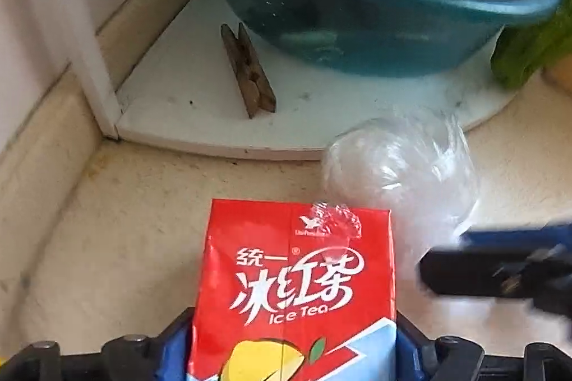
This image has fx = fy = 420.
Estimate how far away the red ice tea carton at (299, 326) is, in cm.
11.9
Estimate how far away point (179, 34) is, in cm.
21.5
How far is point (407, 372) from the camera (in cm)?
10.5
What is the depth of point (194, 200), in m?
0.182
